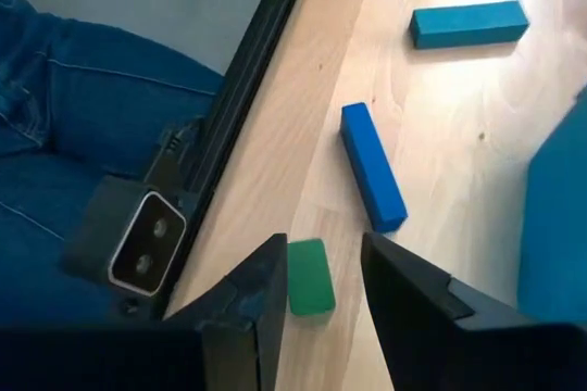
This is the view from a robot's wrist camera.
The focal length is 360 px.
- Vertically, in the gripper's view, how far is the shorter blue plastic bar at (467, 25) from the jaws' center line? I need it in centimeters. A rough figure will do.
= 8 up
- What's the straight-line gap from fingertip to the long blue plastic bar at (373, 164)? I need it in centimeters. A rough figure will do. Leave out the unit.
= 9
- The shorter blue plastic bar at (467, 25): how far in front of the fingers, along the direction the hand points? I need it in centimeters. A rough figure will do. Leave out the unit.
= 16
- How should I move, left or right, to get my gripper in line with the shorter blue plastic bar at (467, 25)?
= right
